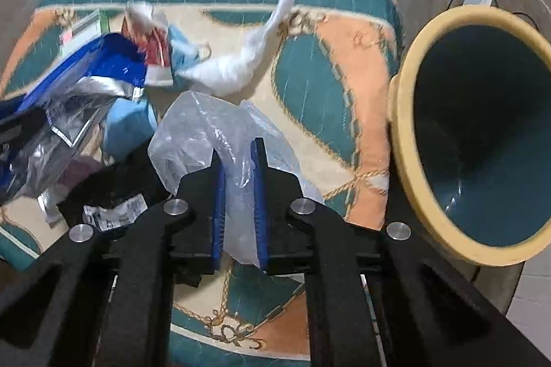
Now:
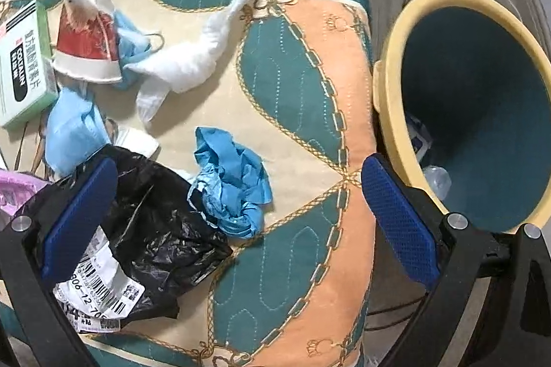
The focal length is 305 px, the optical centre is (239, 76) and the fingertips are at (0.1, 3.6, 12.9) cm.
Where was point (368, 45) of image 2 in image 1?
[391, 60]
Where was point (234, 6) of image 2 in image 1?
[271, 24]
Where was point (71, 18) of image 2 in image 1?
[131, 30]
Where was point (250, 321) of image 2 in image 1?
[259, 296]
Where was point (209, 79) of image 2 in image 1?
[246, 87]
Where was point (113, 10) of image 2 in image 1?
[167, 24]
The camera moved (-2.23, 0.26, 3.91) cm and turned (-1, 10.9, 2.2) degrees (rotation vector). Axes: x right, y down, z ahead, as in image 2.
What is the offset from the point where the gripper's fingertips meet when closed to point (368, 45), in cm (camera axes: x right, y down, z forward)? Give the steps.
Same point in image 1: (391, 60)
Lens distortion: too large to triangulate
Estimated depth ~ 25.5 cm
Right of the camera ~ 11.5 cm
Down from the camera ~ -2.8 cm
Offset = (right, down, depth) - fingertips = (11.5, -2.8, 25.5) - (0.1, 3.6, 12.9) = (11.4, -6.4, 12.6) cm
Between the fingers? no
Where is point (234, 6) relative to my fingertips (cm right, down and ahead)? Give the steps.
Same point in image 1: (271, 24)
Lens distortion: small
With the camera's turn undone = (271, 24) rotated by (1, -10.9, -2.2) degrees = (211, 18)
Disparity in x = 211 - 234 = -23 px
Pixels from centre = 211 - 239 = -28 px
Depth = (focal length * move right - pixels from centre * move ahead) / disparity = (305 * (-2.23) - (-28) * 3.91) / (-23) = (-680.15 - (-109.48)) / (-23) = -570.67 / (-23) = 24.8 cm
Right of the camera = (x - centre x) * depth / focal length = (234 - 239) * 24.8 / 305 = -0.4 cm
Down from the camera = (y - centre y) * depth / focal length = (6 - 76) * 24.8 / 305 = -5.7 cm
Offset = (right, down, depth) - fingertips = (-0.4, -5.7, 24.8) - (0.1, 3.6, 12.9) = (-0.5, -9.3, 11.9) cm
Between the fingers? no
